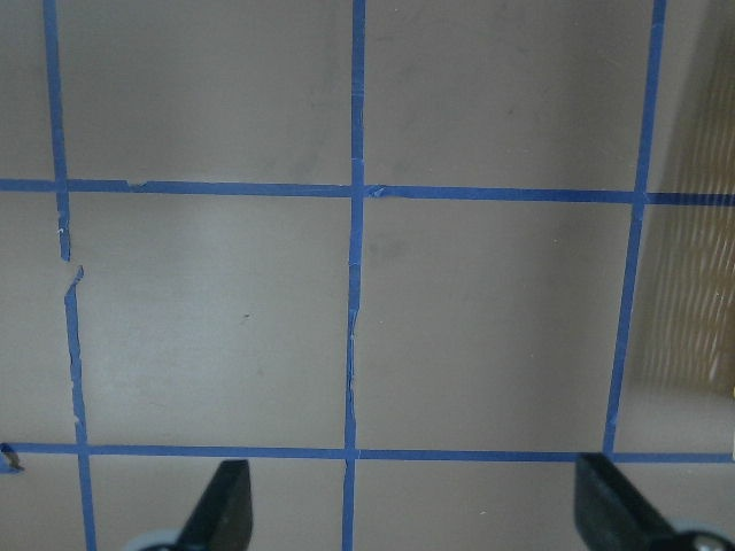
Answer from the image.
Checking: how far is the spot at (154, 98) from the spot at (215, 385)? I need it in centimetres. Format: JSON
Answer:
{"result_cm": 24.7}
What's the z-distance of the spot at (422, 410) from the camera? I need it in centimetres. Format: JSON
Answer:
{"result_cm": 48.4}
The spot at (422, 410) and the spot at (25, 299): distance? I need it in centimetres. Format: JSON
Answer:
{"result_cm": 35.9}
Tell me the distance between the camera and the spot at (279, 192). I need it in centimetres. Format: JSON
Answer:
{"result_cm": 44.4}
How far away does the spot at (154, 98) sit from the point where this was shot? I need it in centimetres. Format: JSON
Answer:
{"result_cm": 42.7}
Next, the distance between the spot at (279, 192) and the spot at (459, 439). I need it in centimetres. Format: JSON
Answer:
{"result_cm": 27.4}
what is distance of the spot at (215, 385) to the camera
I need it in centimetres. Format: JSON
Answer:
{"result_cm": 47.7}
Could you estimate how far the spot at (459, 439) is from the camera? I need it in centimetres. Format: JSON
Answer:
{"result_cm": 49.0}
